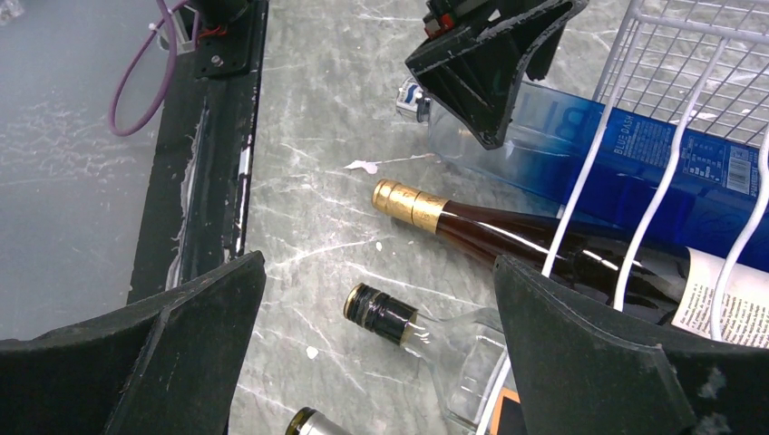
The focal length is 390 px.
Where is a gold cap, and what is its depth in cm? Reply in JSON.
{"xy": [409, 204], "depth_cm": 31.4}
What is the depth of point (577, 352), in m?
0.080
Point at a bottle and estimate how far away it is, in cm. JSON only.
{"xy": [457, 343], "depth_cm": 24.4}
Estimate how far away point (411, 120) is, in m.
0.392
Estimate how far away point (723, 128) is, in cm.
32.5
